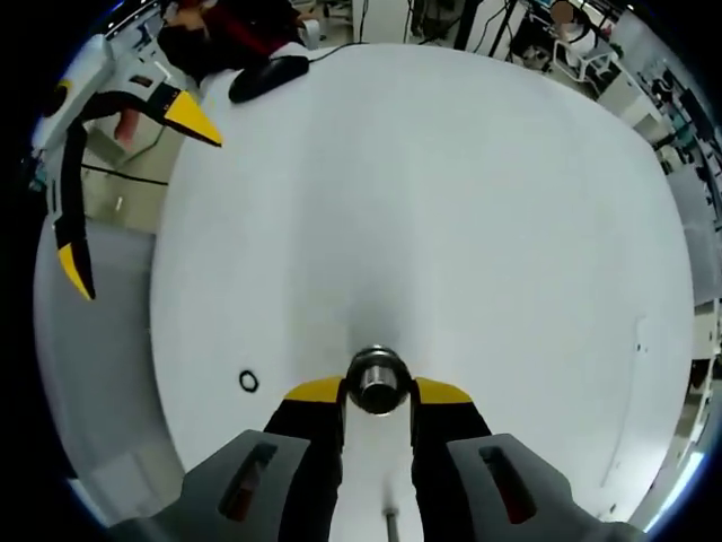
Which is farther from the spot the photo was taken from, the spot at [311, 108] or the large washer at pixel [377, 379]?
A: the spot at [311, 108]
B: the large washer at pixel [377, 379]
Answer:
A
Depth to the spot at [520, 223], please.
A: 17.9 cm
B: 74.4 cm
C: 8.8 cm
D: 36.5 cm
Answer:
A
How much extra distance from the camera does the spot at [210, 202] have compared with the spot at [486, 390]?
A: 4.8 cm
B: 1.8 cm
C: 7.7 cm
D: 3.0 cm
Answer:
D
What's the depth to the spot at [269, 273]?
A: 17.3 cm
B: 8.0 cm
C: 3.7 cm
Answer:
A
